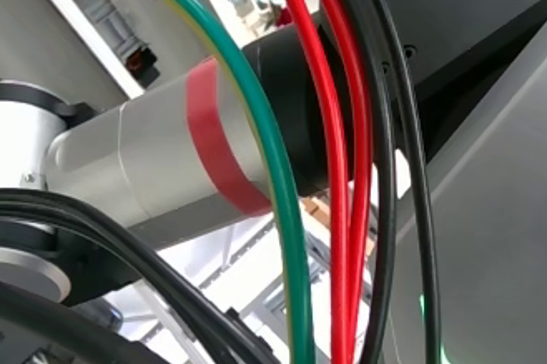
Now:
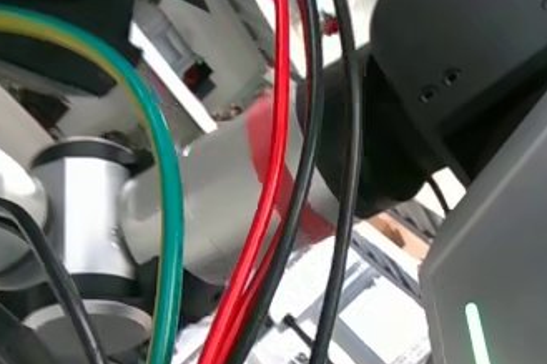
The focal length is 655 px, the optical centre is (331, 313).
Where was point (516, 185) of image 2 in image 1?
[475, 164]
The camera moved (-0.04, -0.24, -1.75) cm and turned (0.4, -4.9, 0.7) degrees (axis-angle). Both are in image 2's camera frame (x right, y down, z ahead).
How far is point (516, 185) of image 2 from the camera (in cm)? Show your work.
In image 1: (475, 164)
Lens distortion: small
Corrected for the turn = (475, 164) rotated by (-0.4, 4.9, -0.7) degrees = (533, 163)
Parallax in y = 163 − 185 = -22 px
Pixels from centre = 163 − 313 = -150 px
Depth = (focal length × move down − pixels from centre × move ahead) ÷ parallax = (655 × (-0.24) − (-150) × (-1.75)) ÷ (-22) = (-157.2 − 262.5) ÷ (-22) = -419.7 ÷ (-22) = 19.1 cm
